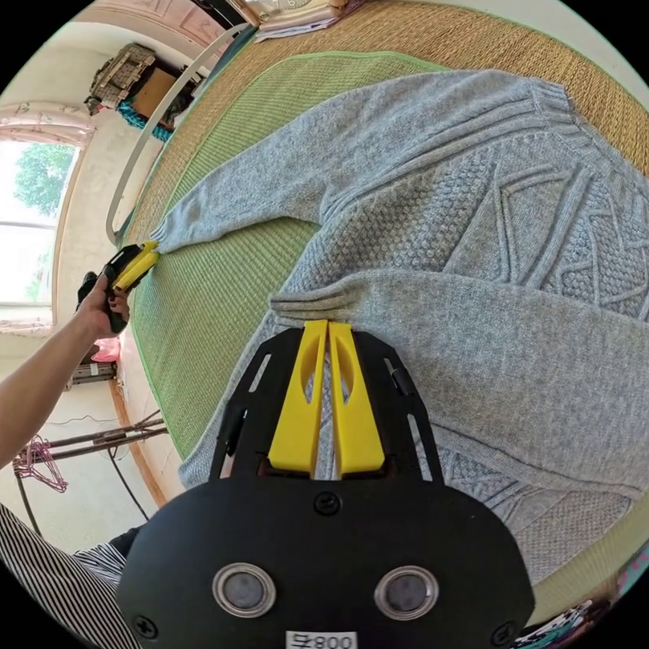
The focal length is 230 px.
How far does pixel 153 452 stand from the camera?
1784mm

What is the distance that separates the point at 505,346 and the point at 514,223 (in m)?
0.08

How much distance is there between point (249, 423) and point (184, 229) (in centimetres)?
35.9

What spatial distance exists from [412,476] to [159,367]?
45.6 cm

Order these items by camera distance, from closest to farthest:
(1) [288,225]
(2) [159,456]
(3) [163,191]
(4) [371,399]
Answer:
(4) [371,399] → (1) [288,225] → (3) [163,191] → (2) [159,456]

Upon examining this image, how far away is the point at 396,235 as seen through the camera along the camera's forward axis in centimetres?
14.7

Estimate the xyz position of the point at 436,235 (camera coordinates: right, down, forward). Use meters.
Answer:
(0.076, -0.061, 0.134)

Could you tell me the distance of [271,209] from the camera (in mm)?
210

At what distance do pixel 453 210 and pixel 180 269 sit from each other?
0.37 meters

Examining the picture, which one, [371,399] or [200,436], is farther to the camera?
[200,436]

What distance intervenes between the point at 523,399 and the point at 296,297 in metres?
0.18

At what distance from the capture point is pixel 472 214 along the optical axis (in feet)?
0.40

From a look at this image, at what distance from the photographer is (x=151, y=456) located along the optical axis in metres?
1.85

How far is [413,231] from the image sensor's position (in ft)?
0.47

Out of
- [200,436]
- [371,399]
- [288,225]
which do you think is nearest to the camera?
[371,399]

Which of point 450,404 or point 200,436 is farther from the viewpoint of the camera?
point 200,436

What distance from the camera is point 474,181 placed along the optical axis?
4.58 inches

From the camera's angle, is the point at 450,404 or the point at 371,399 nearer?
the point at 371,399

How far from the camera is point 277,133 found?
0.21 m

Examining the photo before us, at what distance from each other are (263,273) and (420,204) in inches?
6.33

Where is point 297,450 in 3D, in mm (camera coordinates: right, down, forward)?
(-8, 37, 61)

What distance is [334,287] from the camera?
158 millimetres

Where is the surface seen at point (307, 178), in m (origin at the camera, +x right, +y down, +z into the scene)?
(-0.016, -0.138, 0.187)
